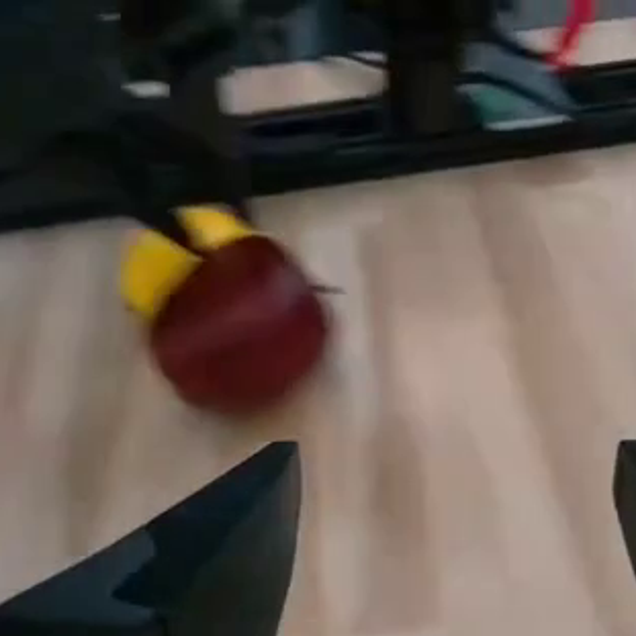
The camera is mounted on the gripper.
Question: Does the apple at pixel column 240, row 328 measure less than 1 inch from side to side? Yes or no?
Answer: no

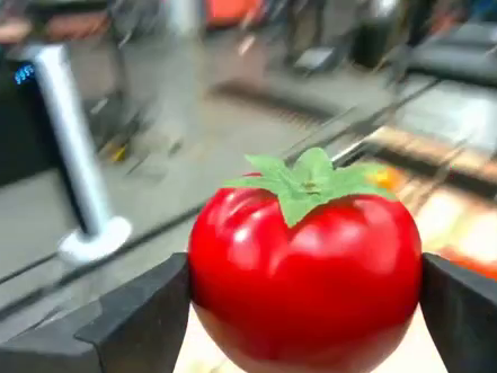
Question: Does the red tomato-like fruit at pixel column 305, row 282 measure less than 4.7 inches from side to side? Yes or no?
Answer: yes

